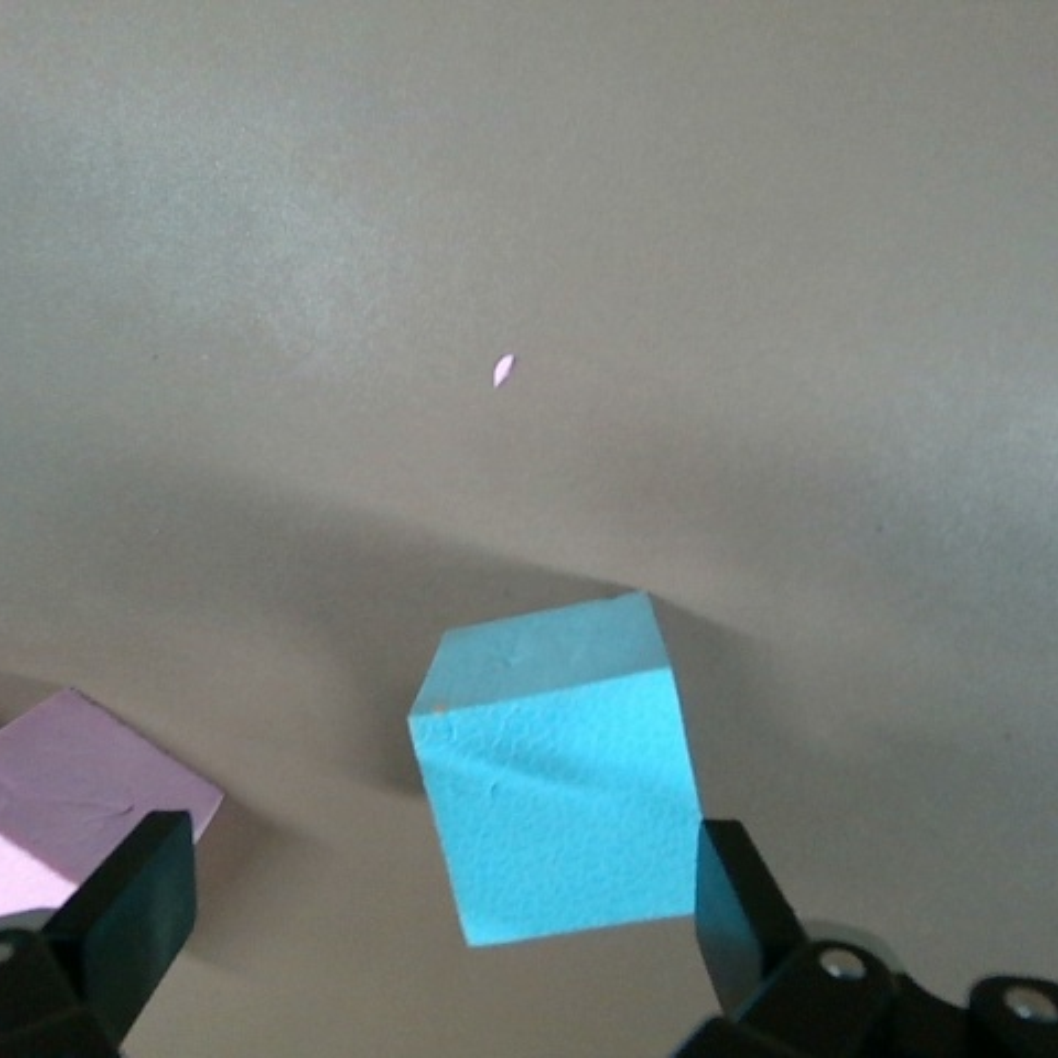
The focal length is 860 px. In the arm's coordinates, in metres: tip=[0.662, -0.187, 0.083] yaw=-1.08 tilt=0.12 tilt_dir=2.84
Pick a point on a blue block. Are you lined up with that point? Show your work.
Blue block: pixel (545, 717)
Going straight down, the gripper lands at: (464, 797)
Gap right in the image ≈ 0.019 m
Gap up in the image ≈ 0.019 m
Image right, in the arm's axes = (cos(yaw), sin(yaw)) = (cos(-1.08), sin(-1.08)) = (0.471, -0.882)
Image up, in the arm's axes = (-sin(yaw), cos(yaw)) = (0.882, 0.471)
Move = gap right × image right + gap up × image up = 0.019 × (0.471, -0.882) + 0.019 × (0.882, 0.471) = (0.026, -0.008) m
Target = tip + move = (0.662, -0.187) + (0.026, -0.008) = (0.688, -0.195) m
Distance to move = √(0.026² + (-0.008)²) = 0.027 m
Lined up (within 0.02 m)? 0.027 ≥ 0.02, so no
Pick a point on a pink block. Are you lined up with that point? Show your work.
Pink block: pixel (1, 832)
Going straight down, the gripper lands at: (464, 797)
Gap right in the image ≈ -0.114 m
Gap up in the image ≈ -0.014 m
Image right, in the arm's axes = (cos(yaw), sin(yaw)) = (cos(-1.08), sin(-1.08)) = (0.471, -0.882)
Image up, in the arm's axes = (-sin(yaw), cos(yaw)) = (0.882, 0.471)
Move = gap right × image right + gap up × image up = -0.114 × (0.471, -0.882) + (-0.014) × (0.882, 0.471) = (-0.066, 0.094) m
Target = tip + move = (0.662, -0.187) + (-0.066, 0.094) = (0.596, -0.093) m
Distance to move = √((-0.066)² + 0.094²) = 0.115 m
Lined up (within 0.02 m)? 0.115 ≥ 0.02, so no
